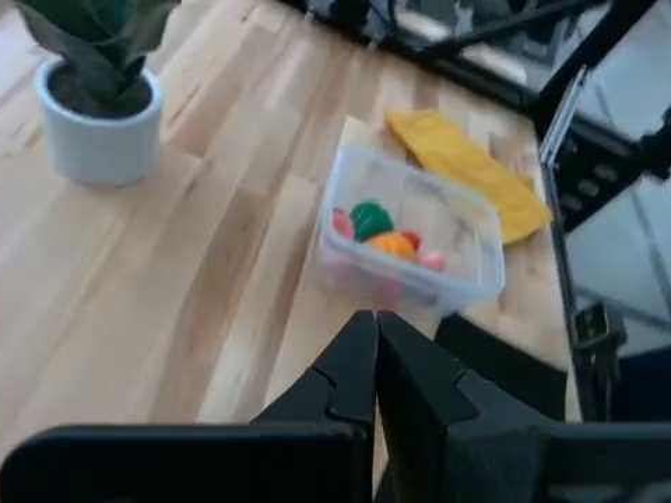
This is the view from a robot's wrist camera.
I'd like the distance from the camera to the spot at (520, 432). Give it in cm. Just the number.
4.1
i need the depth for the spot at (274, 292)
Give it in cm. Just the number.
41.1
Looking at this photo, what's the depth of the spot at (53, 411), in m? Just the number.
0.301
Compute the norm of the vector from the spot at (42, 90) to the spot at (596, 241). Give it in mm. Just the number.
2448
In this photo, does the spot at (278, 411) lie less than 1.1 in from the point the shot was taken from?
No
